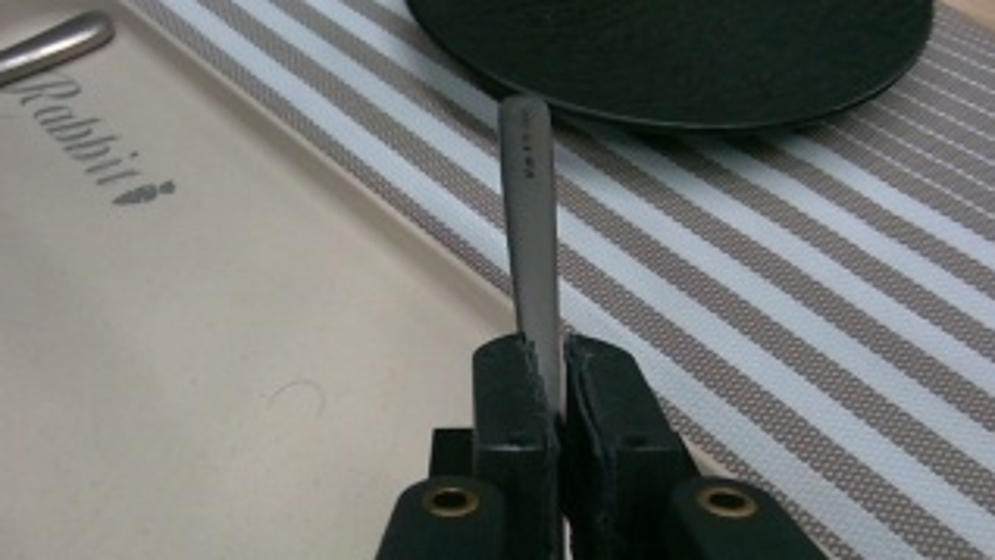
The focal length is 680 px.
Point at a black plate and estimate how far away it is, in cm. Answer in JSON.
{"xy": [671, 32], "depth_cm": 26.7}
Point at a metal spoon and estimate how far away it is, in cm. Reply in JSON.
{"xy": [533, 220], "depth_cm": 11.5}
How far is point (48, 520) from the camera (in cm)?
16.5
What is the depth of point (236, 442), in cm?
17.7
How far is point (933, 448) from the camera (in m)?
0.181
